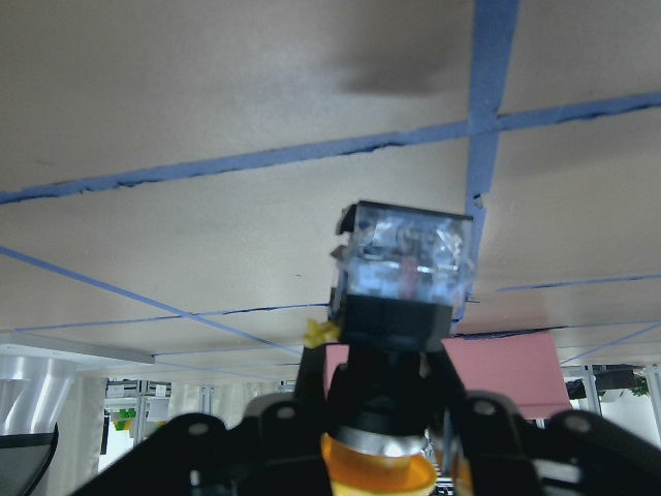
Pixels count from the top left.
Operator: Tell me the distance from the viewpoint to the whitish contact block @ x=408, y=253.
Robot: Around 134 millimetres.
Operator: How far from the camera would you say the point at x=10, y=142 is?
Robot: Around 155 millimetres.
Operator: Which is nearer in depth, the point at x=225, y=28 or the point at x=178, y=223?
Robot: The point at x=225, y=28.
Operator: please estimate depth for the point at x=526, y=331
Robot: Around 577 millimetres.
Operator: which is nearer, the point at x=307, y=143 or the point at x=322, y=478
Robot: The point at x=322, y=478.
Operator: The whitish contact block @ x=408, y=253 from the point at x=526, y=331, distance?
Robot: Around 498 millimetres.
